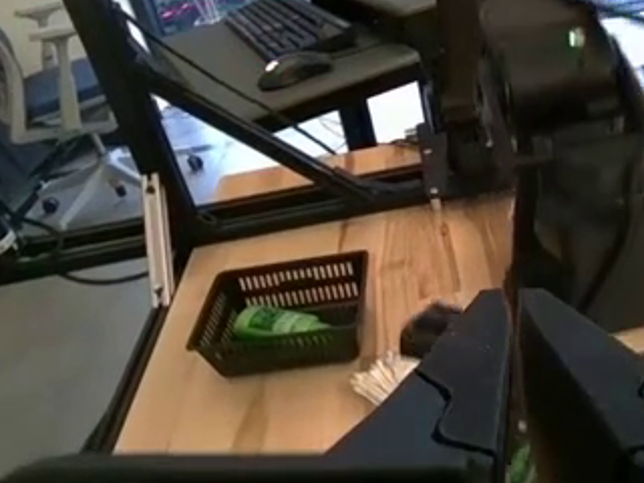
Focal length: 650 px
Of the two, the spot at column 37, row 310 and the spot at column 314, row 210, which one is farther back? The spot at column 37, row 310.
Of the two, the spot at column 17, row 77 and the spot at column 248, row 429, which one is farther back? The spot at column 17, row 77.
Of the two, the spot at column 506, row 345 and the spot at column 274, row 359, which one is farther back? The spot at column 274, row 359.
